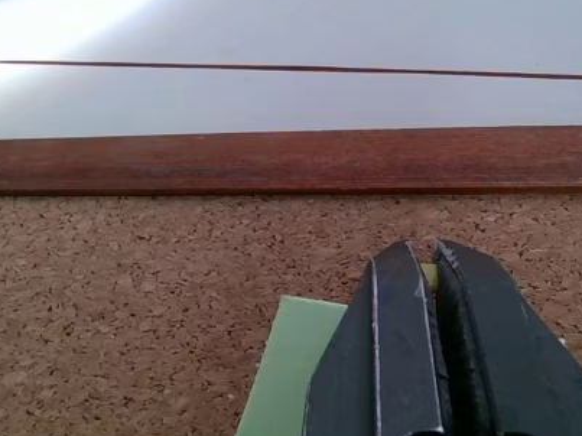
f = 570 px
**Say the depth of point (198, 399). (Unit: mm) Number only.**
104

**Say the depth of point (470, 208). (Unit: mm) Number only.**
119

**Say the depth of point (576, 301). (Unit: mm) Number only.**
102

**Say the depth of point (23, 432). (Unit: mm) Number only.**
106

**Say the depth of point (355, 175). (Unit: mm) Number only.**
128

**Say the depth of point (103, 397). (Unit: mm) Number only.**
108

